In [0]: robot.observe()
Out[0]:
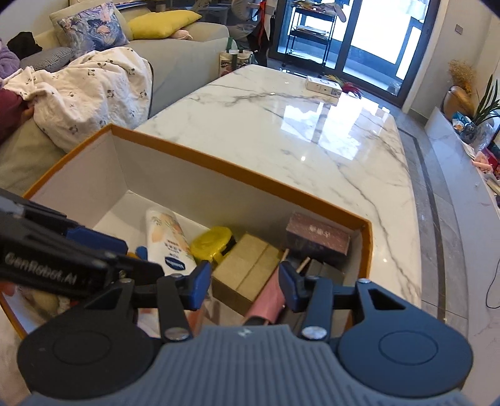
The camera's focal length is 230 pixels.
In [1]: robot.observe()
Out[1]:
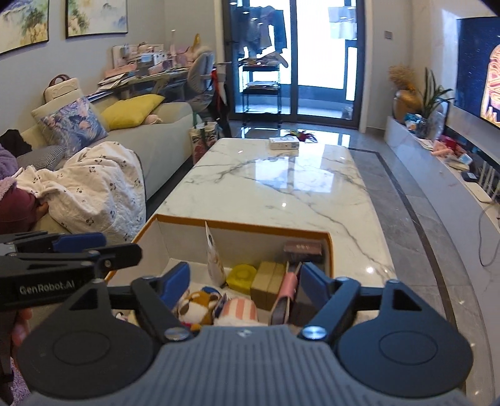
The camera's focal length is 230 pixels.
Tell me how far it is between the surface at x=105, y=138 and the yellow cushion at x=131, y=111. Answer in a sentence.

The distance separating the surface at x=105, y=138 and the yellow cushion at x=131, y=111 is roughly 0.309 m.

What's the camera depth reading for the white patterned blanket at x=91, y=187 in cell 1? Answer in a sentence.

The z-distance from the camera to the white patterned blanket at x=91, y=187 in cell 1 is 0.758 m.

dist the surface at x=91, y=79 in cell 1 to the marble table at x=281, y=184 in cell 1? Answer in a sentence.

The distance of the surface at x=91, y=79 in cell 1 from the marble table at x=281, y=184 in cell 1 is about 1.947 m.

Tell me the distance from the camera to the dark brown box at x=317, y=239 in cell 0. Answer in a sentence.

Relative to the camera, the dark brown box at x=317, y=239 in cell 0 sits at a depth of 0.192 m.

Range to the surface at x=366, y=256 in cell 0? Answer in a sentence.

The estimated depth of the surface at x=366, y=256 in cell 0 from the camera is 0.163 m.

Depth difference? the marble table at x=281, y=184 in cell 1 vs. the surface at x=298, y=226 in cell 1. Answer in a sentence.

Behind the surface at x=298, y=226 in cell 1, at a greater camera distance, sits the marble table at x=281, y=184 in cell 1, by 0.161 m.

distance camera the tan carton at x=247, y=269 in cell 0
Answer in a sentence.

Relative to the camera, the tan carton at x=247, y=269 in cell 0 sits at a depth of 0.203 m.

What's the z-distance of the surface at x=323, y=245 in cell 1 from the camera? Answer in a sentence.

The surface at x=323, y=245 in cell 1 lies at roughly 0.351 m from the camera.

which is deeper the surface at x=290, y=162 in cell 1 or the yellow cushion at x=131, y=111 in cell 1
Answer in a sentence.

Depth comparison of the surface at x=290, y=162 in cell 1 and the yellow cushion at x=131, y=111 in cell 1: the farther is the yellow cushion at x=131, y=111 in cell 1.

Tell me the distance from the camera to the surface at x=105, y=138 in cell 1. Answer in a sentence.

The surface at x=105, y=138 in cell 1 is at a depth of 1.219 m.

